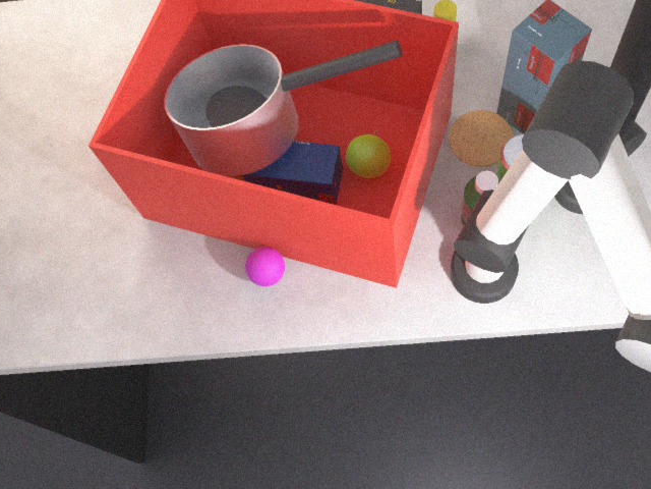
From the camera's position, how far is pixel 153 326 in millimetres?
1112

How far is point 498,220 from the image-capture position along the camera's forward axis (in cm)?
85.8

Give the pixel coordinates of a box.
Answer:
[304, 171]

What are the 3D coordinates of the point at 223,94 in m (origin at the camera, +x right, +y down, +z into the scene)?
(-0.151, -0.222, 1.147)

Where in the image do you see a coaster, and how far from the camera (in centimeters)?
[479,138], 117.1 centimeters

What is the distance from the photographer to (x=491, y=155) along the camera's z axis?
3.797 feet

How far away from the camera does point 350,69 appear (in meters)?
1.011

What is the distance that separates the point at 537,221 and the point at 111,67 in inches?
29.07

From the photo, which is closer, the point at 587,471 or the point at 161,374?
the point at 587,471

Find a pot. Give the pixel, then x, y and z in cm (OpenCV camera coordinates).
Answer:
(263, 125), at (-8.2, -15.9, 103.7)

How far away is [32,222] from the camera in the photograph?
47.16 inches

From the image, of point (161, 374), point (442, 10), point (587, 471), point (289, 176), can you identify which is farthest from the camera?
point (161, 374)

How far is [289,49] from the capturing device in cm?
117.0

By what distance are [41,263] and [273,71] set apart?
1.477 ft

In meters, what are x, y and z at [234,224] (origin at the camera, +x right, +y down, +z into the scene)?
(-0.126, -0.028, 1.072)

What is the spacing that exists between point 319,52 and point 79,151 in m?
0.416

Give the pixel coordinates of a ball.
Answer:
[264, 266]

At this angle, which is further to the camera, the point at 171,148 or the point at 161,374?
the point at 161,374

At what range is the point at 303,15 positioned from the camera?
1.082 metres

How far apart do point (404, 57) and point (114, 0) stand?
1.860 feet

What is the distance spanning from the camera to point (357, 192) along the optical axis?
45.59 inches
